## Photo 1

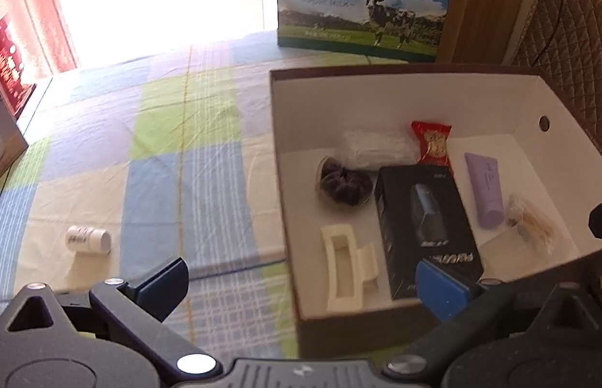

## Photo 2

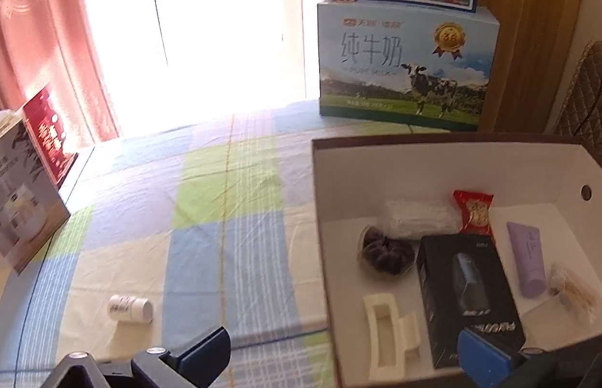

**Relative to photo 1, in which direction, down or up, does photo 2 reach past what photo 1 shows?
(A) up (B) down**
A

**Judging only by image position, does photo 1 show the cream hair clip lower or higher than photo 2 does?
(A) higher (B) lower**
A

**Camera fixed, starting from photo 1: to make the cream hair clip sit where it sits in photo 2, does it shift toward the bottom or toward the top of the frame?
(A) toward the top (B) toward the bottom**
B

